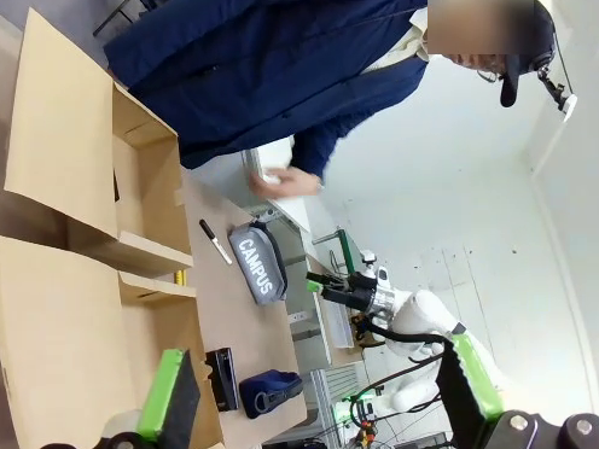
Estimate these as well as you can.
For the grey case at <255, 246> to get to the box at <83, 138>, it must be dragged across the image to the left.
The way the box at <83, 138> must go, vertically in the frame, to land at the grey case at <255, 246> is down.
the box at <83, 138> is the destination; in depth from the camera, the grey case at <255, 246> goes closer
